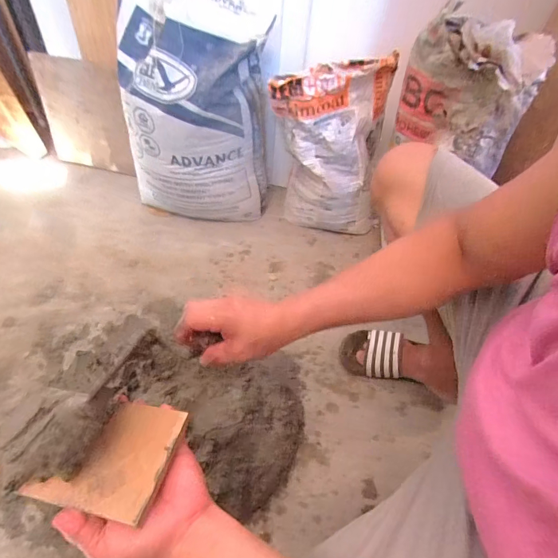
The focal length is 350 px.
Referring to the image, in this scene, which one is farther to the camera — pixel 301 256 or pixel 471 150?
pixel 301 256

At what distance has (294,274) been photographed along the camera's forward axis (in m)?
0.923

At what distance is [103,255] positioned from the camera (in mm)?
931

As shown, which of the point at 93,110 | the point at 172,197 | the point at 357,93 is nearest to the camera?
the point at 357,93

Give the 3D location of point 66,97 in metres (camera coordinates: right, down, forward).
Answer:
(-0.629, -0.539, 1.042)

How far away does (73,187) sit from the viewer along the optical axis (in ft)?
3.671

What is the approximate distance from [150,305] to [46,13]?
40.37 inches

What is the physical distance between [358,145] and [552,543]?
75.9 centimetres

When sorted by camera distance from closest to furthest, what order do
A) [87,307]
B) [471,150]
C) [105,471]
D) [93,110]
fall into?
[105,471] → [471,150] → [87,307] → [93,110]

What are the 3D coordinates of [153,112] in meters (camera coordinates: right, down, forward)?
(-0.269, -0.357, 0.756)

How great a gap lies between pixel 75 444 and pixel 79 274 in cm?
71.4

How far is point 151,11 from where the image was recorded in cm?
73.9

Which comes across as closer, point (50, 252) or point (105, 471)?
point (105, 471)

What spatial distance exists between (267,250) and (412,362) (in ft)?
1.542

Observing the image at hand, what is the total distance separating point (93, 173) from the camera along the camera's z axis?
1.150m

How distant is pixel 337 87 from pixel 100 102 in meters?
0.713

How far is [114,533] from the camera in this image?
0.296 meters

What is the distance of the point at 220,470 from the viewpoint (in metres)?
0.585

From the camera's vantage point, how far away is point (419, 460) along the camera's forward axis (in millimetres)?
668

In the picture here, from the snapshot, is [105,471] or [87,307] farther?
[87,307]

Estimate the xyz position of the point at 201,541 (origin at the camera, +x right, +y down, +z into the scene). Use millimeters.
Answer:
(-66, 224, 301)

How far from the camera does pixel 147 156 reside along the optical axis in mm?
865

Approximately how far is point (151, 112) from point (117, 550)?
0.759 m
